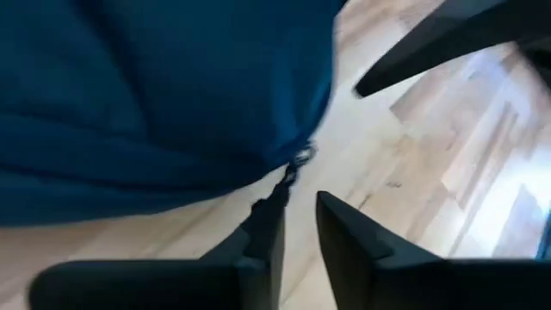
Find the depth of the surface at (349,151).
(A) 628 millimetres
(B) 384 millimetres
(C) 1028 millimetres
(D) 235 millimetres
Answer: (D) 235 millimetres
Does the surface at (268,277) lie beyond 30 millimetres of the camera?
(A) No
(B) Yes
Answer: (B) Yes
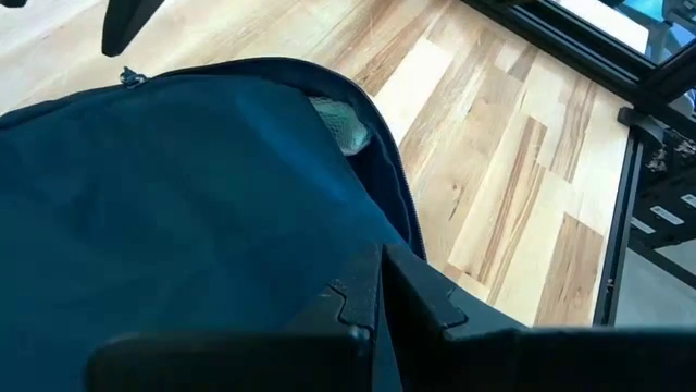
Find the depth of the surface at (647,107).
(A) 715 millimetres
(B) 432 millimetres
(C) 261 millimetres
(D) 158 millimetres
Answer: (B) 432 millimetres
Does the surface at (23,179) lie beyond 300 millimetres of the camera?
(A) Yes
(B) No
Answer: (B) No
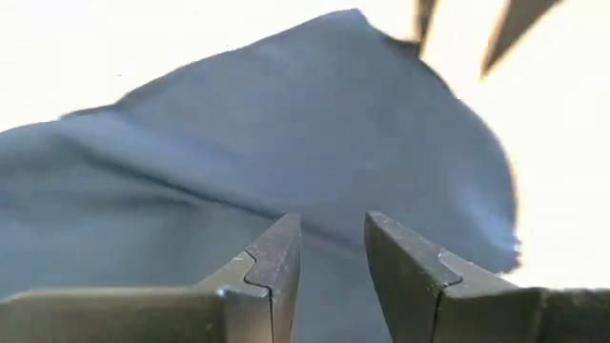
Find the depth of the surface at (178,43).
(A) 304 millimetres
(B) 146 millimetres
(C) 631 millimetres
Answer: (A) 304 millimetres
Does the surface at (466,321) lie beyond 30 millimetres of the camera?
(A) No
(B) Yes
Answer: (B) Yes
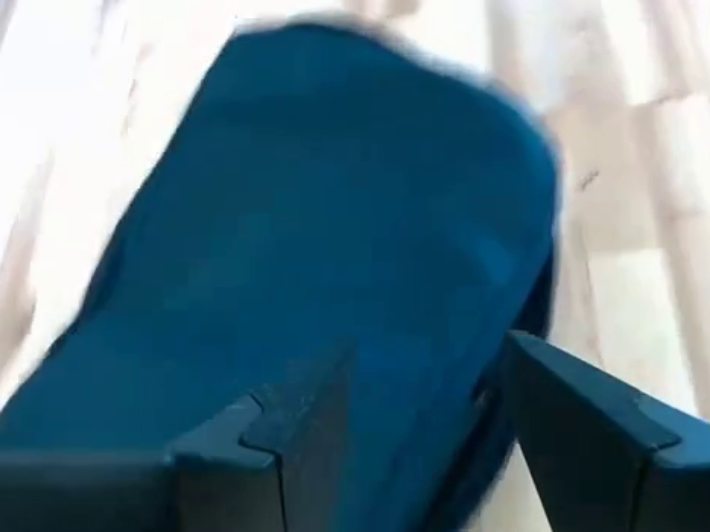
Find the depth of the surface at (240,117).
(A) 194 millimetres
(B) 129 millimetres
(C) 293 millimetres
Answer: (C) 293 millimetres
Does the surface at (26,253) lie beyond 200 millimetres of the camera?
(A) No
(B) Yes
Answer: (B) Yes
